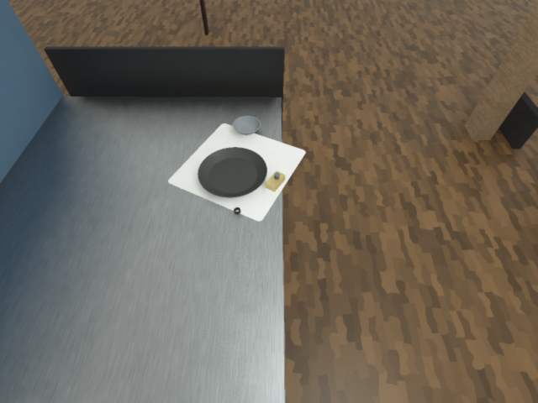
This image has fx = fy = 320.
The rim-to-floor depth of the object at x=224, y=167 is 0.7 inches.
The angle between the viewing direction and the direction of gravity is 38 degrees.
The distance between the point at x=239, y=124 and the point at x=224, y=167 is 8.6 inches.
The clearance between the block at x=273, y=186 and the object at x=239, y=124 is 7.9 inches.
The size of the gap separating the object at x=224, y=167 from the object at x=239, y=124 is 2.6 inches.
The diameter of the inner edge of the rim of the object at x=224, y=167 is 8.6 inches.
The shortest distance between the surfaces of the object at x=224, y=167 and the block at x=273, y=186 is 0.3 inches.
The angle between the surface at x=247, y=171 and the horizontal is 0 degrees.
